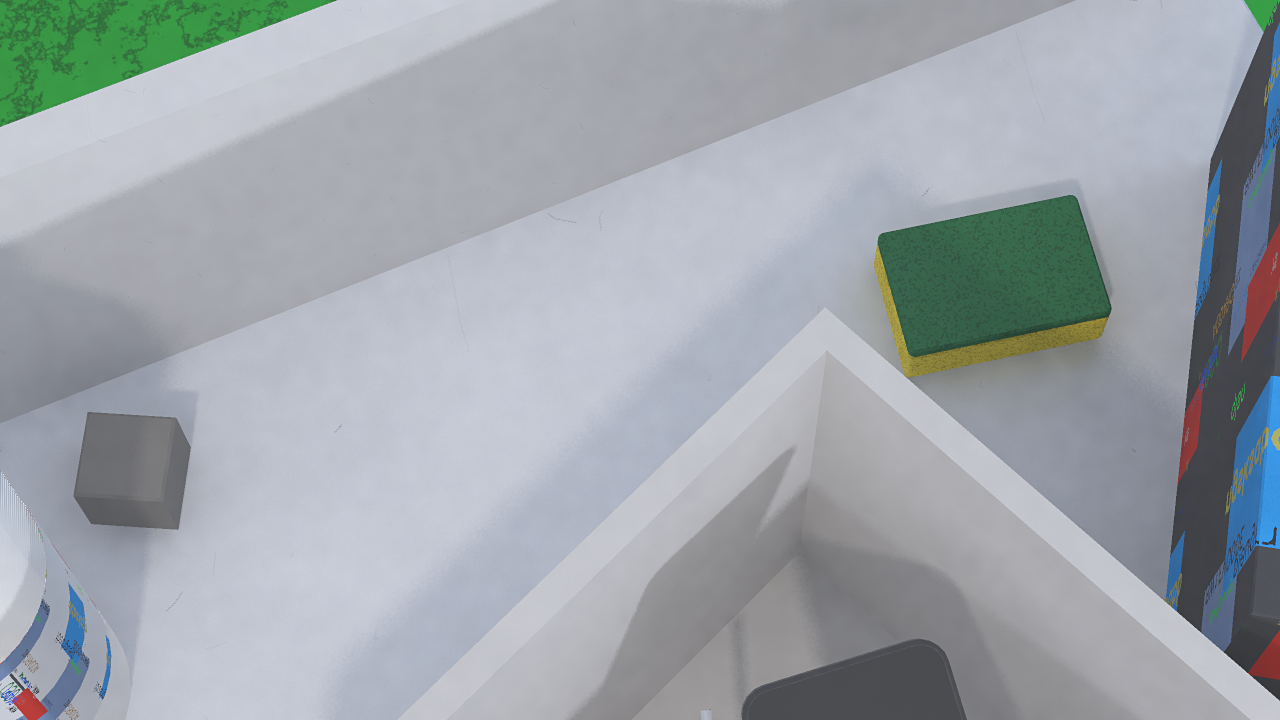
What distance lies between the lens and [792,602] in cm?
107.1

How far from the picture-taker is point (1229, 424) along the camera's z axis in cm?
97.3

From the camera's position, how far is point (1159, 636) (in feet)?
2.752

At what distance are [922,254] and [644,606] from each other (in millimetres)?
248

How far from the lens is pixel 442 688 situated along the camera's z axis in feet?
2.741

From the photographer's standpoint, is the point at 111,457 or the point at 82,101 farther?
the point at 111,457

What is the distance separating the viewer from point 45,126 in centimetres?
94.6

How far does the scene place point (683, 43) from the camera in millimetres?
1065

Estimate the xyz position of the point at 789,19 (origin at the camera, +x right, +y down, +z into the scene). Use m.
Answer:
(0.063, -0.144, 1.085)

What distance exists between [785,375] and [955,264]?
245 millimetres

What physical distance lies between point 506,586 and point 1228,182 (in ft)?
1.144

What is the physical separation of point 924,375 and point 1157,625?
28.8 cm

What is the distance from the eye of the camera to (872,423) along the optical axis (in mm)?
898

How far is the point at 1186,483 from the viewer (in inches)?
41.91

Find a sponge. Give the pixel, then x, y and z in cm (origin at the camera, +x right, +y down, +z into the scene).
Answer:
[991, 285], at (15.0, -3.2, 109.7)

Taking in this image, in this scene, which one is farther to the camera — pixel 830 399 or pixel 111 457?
pixel 111 457

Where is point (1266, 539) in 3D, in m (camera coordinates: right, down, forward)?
(0.213, 0.061, 0.872)

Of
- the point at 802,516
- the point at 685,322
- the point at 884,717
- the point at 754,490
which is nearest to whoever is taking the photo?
the point at 884,717
